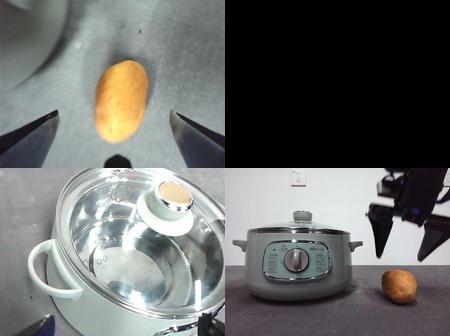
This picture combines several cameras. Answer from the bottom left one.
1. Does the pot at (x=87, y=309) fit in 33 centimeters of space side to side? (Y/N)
Y
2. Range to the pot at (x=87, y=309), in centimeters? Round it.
approx. 29 centimeters
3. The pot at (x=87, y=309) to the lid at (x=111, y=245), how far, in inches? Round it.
approx. 7 inches
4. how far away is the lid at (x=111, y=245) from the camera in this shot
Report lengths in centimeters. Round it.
approx. 44 centimeters
